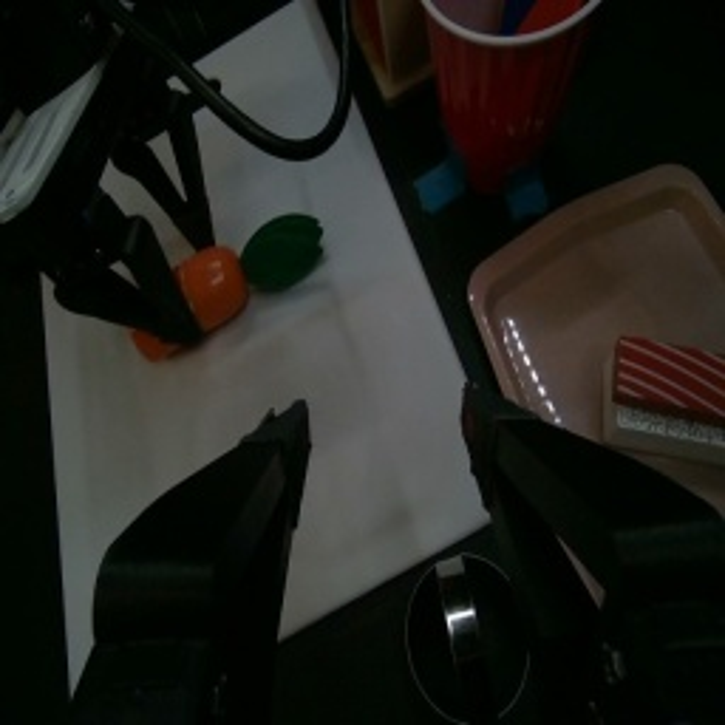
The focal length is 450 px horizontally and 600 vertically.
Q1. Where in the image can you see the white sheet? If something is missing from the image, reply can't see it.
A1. (341, 372)

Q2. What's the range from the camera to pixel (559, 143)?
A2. Around 0.296 m.

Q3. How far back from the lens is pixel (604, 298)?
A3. Around 0.256 m.

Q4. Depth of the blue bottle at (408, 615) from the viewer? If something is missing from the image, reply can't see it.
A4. can't see it

